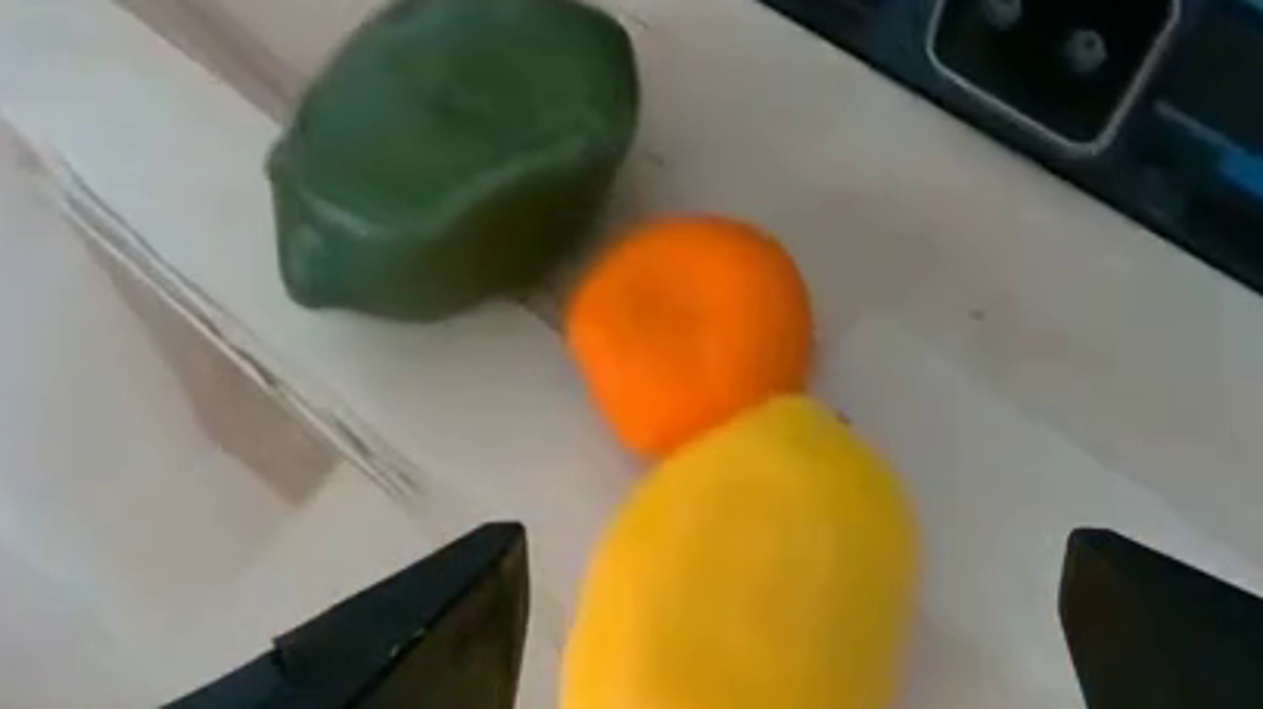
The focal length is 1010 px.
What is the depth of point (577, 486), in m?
0.18
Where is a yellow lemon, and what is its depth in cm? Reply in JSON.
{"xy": [735, 623], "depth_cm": 12.6}
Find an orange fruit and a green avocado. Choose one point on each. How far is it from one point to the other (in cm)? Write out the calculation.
Orange fruit: pixel (692, 328), depth ≈ 16.4 cm
Green avocado: pixel (461, 144), depth ≈ 16.2 cm
Offset across the image ≈ 4.7 cm
Depth offset = 16.4 − 16.2 = 0.2 cm
Straight-line distance = √(offset across the image² + depth offset²) = √(4.7² + 0.2²) = 4.7 cm
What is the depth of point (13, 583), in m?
0.17
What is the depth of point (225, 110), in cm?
22.1
